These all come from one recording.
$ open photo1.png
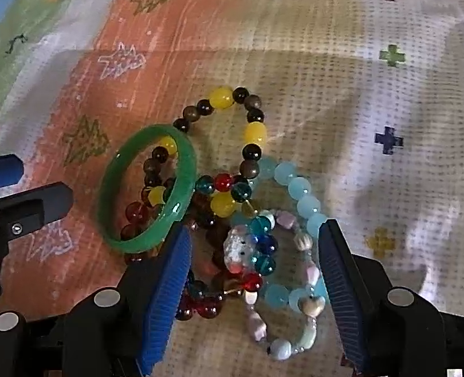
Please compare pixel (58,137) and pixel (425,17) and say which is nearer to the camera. Pixel (425,17), by the look of it.
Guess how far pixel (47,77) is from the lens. I'd say 25.3 cm.
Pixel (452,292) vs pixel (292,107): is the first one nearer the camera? yes
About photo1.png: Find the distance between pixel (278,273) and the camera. About 16.7 cm from the camera.
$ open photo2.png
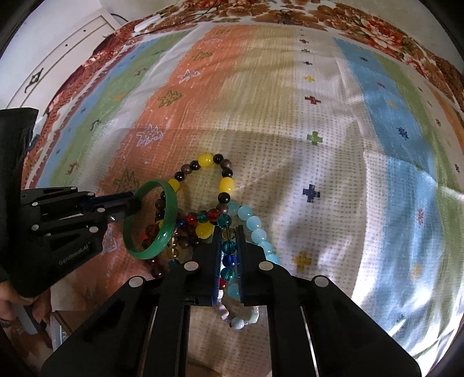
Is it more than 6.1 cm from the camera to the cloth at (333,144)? yes
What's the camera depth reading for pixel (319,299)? About 5.4 cm.
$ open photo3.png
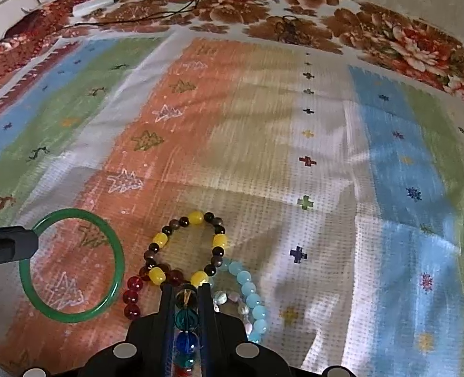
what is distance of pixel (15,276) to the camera Roughly 21.3 cm from the viewpoint.
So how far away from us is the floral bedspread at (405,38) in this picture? Roughly 61.1 cm from the viewpoint.
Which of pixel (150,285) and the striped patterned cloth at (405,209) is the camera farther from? I think the striped patterned cloth at (405,209).
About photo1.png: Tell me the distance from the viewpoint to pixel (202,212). I'd estimate 17.6 cm.
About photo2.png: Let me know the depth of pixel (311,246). 12.4 cm from the camera.
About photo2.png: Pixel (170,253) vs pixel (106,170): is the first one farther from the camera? no
